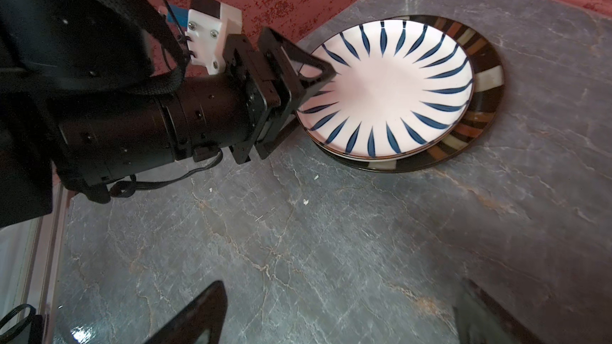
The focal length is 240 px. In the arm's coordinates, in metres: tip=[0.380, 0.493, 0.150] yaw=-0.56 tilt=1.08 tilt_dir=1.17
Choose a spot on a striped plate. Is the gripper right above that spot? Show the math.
Striped plate: pixel (388, 88)
Where the gripper would land: (377, 314)
Gap right in the picture ≈ 0.038 m
Gap up in the picture ≈ 0.209 m
Picture right, in the arm's axes = (cos(yaw), sin(yaw)) = (cos(-0.56), sin(-0.56)) = (0.847, -0.531)
Picture up, in the arm's axes = (-sin(yaw), cos(yaw)) = (0.531, 0.847)
Move = gap right · picture right + gap up · picture up = 0.038 · (0.847, -0.531) + 0.209 · (0.531, 0.847) = (0.143, 0.157) m
Target = tip + move = (0.380, 0.493) + (0.143, 0.157) = (0.523, 0.650) m
Length of the move = √(0.143² + 0.157²) = 0.212 m
Lined up (within 0.02 m)? 0.212 ≥ 0.02, so no
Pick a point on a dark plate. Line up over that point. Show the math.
Dark plate: pixel (479, 98)
Where the gripper would land: (377, 314)
Gap right in the picture ≈ 0.126 m
Gap up in the picture ≈ 0.172 m
Picture right, in the arm's axes = (cos(yaw), sin(yaw)) = (cos(-0.56), sin(-0.56)) = (0.847, -0.531)
Picture up, in the arm's axes = (-sin(yaw), cos(yaw)) = (0.531, 0.847)
Move = gap right · picture right + gap up · picture up = 0.126 · (0.847, -0.531) + 0.172 · (0.531, 0.847) = (0.198, 0.079) m
Target = tip + move = (0.380, 0.493) + (0.198, 0.079) = (0.578, 0.572) m
Length of the move = √(0.198² + 0.079²) = 0.213 m
Lined up before moving (within 0.02 m)? 0.213 ≥ 0.02, so no
